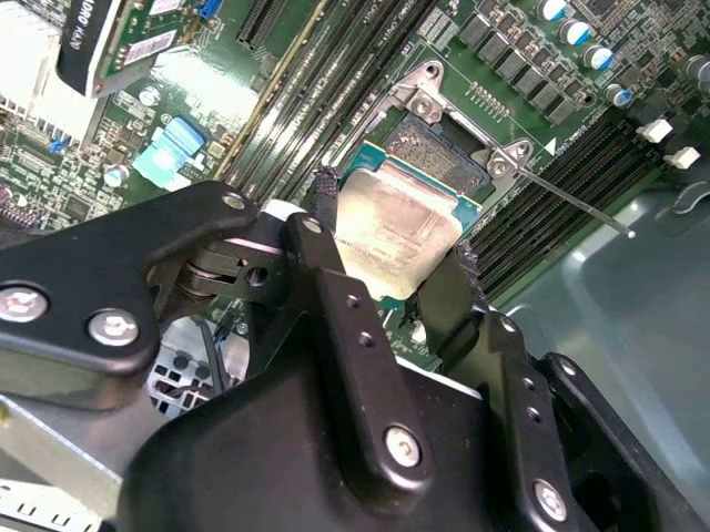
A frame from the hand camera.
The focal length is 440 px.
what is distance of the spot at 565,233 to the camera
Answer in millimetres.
Approx. 221 mm
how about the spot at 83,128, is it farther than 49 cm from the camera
Nope
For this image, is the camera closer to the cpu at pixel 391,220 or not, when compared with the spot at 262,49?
Yep
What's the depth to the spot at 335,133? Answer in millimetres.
Approx. 198 mm
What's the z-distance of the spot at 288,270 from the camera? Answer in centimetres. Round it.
Approx. 10 cm
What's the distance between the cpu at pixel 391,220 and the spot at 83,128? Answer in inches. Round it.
Approx. 6 in
